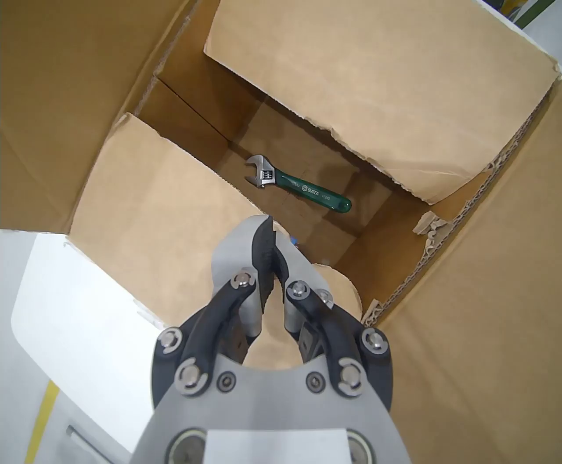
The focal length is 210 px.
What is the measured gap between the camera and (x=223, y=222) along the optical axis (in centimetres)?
14.7

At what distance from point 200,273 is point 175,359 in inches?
3.52

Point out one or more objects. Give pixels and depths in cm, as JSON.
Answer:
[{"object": "open box", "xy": [461, 330], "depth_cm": 11.8}, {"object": "wrench", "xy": [298, 189], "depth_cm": 28.9}]

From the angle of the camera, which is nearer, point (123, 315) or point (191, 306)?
point (191, 306)

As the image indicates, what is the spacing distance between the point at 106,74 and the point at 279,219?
23.2cm

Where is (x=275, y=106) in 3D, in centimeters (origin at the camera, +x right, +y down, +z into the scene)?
(0.2, -18.0, 29.1)

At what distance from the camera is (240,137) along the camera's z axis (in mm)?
301

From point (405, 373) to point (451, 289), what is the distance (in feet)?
0.198

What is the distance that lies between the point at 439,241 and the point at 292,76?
6.18 inches

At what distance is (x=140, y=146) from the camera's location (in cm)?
15.0

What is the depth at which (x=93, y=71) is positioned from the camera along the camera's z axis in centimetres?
12.0

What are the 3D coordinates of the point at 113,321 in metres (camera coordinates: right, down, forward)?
(-0.294, 0.159, 0.368)

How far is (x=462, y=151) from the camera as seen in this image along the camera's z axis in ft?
0.425

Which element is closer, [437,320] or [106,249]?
[437,320]

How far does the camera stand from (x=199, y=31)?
155 mm

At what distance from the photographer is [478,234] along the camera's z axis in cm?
11.7

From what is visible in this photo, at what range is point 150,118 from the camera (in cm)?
16.5

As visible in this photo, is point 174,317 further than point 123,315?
No
